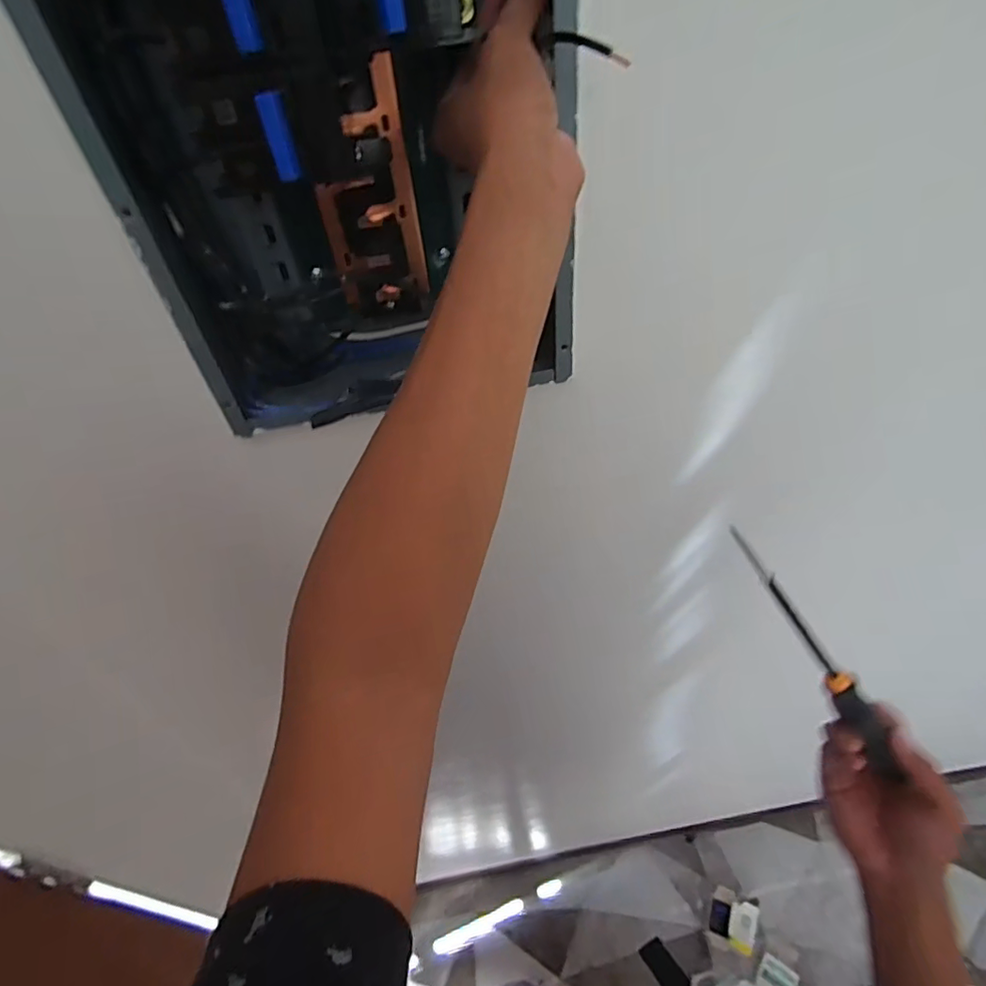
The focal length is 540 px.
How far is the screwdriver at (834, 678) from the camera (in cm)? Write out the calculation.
Edges: (733, 526), (902, 781)
Real span across the line of sight ≈ 22.2 cm
Apparent span = sqrt((902 - 733)^2 + (781 - 526)^2) = 306 px
Depth = focal length * real span / apparent span = 540 * 22.2 / 306 = 39.2 cm
